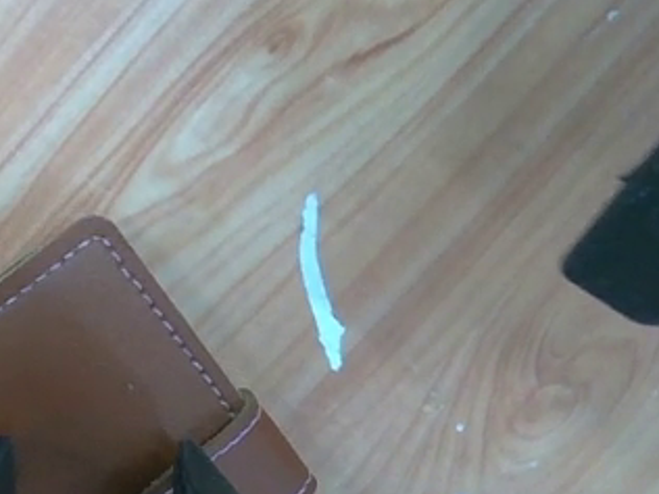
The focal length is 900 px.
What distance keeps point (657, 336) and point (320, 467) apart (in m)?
0.075

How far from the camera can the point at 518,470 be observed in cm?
19.5

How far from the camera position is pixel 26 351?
140 mm

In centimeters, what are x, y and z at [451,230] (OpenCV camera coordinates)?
(2.2, -0.3, 18.1)

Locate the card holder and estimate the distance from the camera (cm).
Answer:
(78,347), 14.3 cm

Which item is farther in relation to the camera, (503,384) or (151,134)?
(503,384)

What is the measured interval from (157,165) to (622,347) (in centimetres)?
10.4

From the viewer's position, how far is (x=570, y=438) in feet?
0.651

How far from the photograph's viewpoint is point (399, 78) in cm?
17.2

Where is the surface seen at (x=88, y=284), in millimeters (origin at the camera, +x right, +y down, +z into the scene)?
(-39, 6, 141)

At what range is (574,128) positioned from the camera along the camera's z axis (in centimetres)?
18.7

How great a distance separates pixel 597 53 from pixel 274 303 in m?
0.076

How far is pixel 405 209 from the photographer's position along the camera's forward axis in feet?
0.579

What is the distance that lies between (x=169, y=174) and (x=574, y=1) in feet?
0.265

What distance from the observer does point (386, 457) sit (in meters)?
0.184

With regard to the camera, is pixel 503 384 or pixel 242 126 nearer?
pixel 242 126

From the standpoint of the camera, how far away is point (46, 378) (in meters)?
0.142

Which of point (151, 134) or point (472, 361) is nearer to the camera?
point (151, 134)
